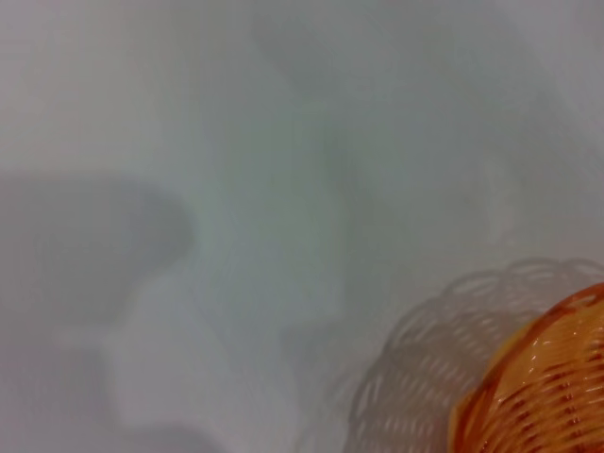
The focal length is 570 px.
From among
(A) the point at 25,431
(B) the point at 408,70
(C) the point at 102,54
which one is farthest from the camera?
(B) the point at 408,70

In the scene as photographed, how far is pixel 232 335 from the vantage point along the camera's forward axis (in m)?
0.196

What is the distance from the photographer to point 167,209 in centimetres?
19.8

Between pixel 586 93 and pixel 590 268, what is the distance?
0.278 ft

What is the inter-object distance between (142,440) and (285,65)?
14.4 cm

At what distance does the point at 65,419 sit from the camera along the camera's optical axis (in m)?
0.174

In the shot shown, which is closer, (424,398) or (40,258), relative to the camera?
(40,258)

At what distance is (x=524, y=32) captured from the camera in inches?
10.63

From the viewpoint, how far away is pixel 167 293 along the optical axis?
19.2cm

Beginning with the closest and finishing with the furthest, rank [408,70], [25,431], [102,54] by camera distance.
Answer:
[25,431] → [102,54] → [408,70]

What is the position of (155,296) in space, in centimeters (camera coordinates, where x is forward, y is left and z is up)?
(19.0, 4.6, -2.2)

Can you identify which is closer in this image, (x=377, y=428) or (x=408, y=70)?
(x=377, y=428)

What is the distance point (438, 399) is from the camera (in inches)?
8.49

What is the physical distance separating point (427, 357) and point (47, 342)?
0.133 meters

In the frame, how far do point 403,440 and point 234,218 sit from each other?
100 millimetres

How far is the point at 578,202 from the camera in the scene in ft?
0.849

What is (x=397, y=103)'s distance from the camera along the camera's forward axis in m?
0.238

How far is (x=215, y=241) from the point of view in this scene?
201 millimetres

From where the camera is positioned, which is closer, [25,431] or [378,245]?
[25,431]

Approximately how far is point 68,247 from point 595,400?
195 mm

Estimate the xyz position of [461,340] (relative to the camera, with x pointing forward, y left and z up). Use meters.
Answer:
(0.224, -0.064, -0.043)

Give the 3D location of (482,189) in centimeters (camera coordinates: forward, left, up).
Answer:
(24.3, -7.9, 1.7)
